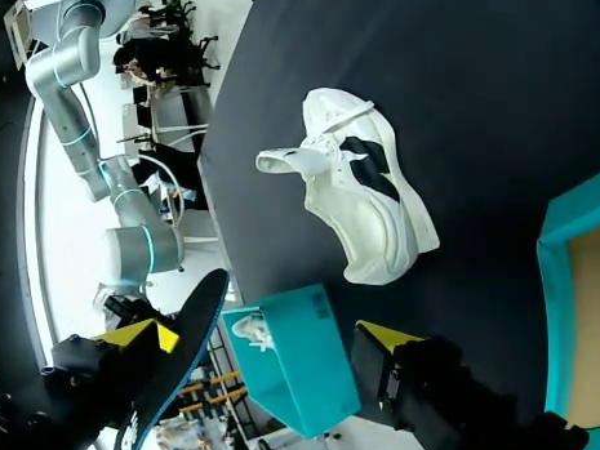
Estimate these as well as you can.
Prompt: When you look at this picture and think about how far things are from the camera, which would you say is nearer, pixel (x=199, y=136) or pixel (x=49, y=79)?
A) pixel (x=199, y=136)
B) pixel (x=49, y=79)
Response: B

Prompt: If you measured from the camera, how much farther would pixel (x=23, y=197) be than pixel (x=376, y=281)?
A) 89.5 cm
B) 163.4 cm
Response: B

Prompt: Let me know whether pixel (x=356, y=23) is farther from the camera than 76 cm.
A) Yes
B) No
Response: B

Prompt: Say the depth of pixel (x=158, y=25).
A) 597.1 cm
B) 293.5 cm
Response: B

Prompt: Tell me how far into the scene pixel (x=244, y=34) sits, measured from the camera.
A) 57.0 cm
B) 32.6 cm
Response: A

